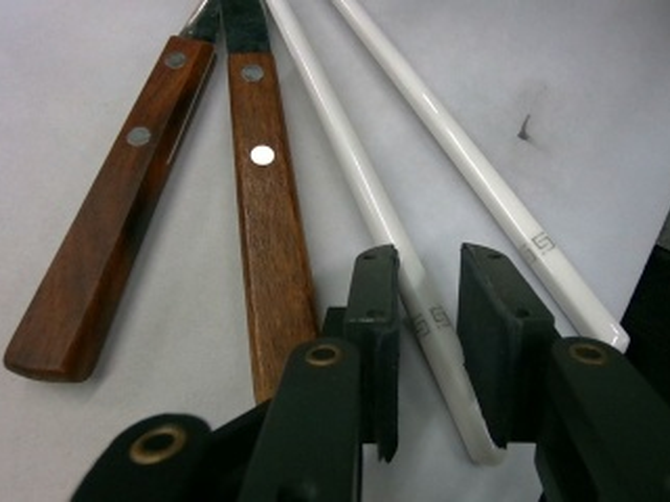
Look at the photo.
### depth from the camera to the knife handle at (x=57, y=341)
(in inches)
3.9in.

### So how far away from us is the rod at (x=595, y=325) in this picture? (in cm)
10.7cm.

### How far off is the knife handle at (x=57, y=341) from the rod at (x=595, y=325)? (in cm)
12.1cm.

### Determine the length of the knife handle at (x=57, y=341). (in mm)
97mm.

